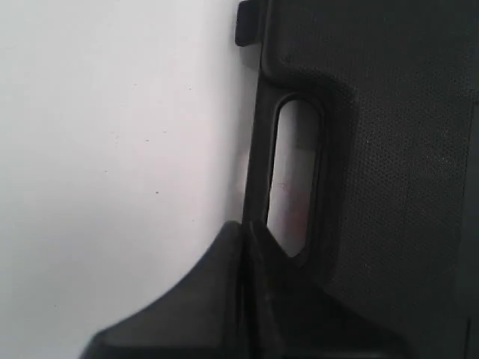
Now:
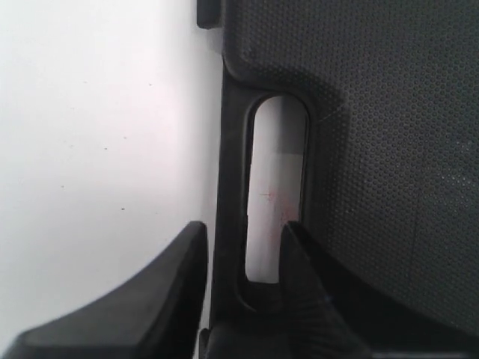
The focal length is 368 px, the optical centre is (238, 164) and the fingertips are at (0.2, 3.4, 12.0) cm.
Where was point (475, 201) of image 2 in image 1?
[452, 175]
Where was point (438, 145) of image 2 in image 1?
[424, 130]
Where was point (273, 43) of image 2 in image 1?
[304, 49]
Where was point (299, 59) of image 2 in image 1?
[322, 63]
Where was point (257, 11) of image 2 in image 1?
[293, 23]
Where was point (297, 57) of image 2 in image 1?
[321, 61]
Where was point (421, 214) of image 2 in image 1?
[412, 185]
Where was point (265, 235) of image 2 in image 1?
[280, 216]
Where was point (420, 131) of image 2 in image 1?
[411, 119]
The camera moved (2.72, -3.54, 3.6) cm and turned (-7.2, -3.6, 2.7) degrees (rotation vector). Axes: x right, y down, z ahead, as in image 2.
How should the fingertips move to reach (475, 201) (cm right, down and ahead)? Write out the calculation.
In image 1: (452, 175)
Lens distortion: small
Without the rotation = (452, 175) rotated by (7.2, 3.6, -2.7) degrees = (485, 117)
Parallax in y = 117 - 201 = -84 px
Pixels from centre = 117 - 164 = -47 px
Depth = (focal length * move down - pixels from centre * move ahead) / parallax = (368 * (-3.54) - (-47) * 3.6) / (-84) = (-1302.72 - (-169.2)) / (-84) = -1133.52 / (-84) = 13.5 cm
Right of the camera = (x - centre x) * depth / focal length = (475 - 238) * 13.5 / 368 = 8.7 cm
Down from the camera = (y - centre y) * depth / focal length = (201 - 164) * 13.5 / 368 = 1.4 cm
From the fingertips = (right, down, depth) - fingertips = (8.7, 1.4, 13.5) - (0.2, 3.4, 12.0) = (8.5, -2.0, 1.5) cm
Between the fingers? no
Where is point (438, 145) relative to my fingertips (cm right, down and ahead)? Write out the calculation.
In image 1: (424, 130)
Lens distortion: small
Without the rotation = (424, 130) rotated by (7.2, 3.6, -2.7) degrees = (455, 71)
Parallax in y = 71 - 145 = -74 px
Pixels from centre = 71 - 164 = -93 px
Depth = (focal length * move down - pixels from centre * move ahead) / parallax = (368 * (-3.54) - (-93) * 3.6) / (-74) = (-1302.72 - (-334.8)) / (-74) = -967.92 / (-74) = 13.1 cm
Right of the camera = (x - centre x) * depth / focal length = (438 - 238) * 13.1 / 368 = 7.1 cm
Down from the camera = (y - centre y) * depth / focal length = (145 - 164) * 13.1 / 368 = -0.7 cm
From the fingertips = (right, down, depth) - fingertips = (7.1, -0.7, 13.1) - (0.2, 3.4, 12.0) = (6.9, -4.1, 1.1) cm
Between the fingers? no
